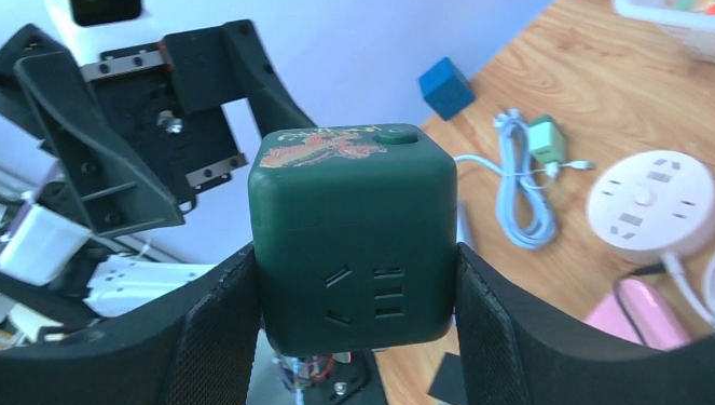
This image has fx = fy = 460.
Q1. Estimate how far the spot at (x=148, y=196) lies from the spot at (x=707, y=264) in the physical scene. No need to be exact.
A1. About 398 mm, straight-line.

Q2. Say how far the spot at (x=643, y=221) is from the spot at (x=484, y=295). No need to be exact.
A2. 345 mm

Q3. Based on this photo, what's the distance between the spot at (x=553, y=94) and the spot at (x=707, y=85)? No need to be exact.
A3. It comes to 173 mm.

